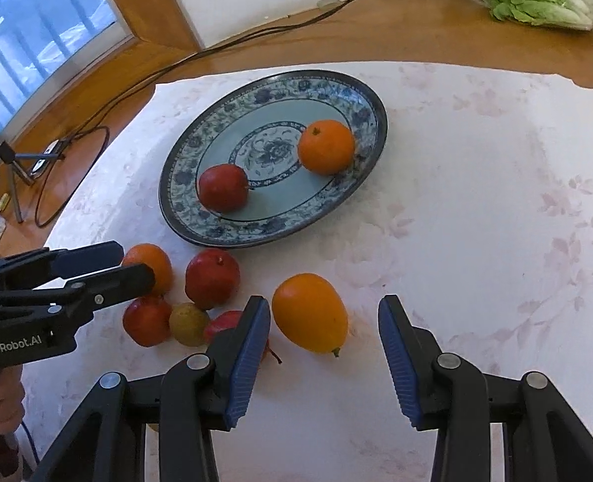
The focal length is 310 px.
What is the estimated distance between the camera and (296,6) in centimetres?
41.4

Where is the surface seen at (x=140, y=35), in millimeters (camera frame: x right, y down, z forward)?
(-286, -351, 396)

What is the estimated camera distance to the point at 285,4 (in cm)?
40.9

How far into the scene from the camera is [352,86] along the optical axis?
0.701 feet

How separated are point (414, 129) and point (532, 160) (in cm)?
8.7

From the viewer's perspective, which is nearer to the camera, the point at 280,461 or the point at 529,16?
the point at 280,461

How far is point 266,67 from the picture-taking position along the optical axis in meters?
0.33

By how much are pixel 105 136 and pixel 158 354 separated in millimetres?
397

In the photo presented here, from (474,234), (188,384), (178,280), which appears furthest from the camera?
(178,280)

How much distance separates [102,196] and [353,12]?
42.6 cm

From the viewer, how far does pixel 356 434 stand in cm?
11.8

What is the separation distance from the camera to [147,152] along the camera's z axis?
0.963 feet

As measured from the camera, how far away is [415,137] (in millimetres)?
191

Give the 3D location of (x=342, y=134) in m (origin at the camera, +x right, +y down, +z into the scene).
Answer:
(0.026, -0.062, 0.170)

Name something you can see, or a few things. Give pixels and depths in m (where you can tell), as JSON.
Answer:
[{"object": "window", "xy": [2, 15]}, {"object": "blue patterned plate", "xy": [370, 135], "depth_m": 0.186}, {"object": "yellowish fruit", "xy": [189, 324], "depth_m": 0.154}, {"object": "red apple", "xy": [223, 188], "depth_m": 0.180}, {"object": "round wooden table", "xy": [425, 35], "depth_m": 0.276}, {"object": "oval orange fruit", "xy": [310, 312], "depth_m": 0.129}]

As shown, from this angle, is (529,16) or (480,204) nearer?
(480,204)

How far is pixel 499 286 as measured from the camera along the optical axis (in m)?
0.13

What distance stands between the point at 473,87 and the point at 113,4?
0.60 meters
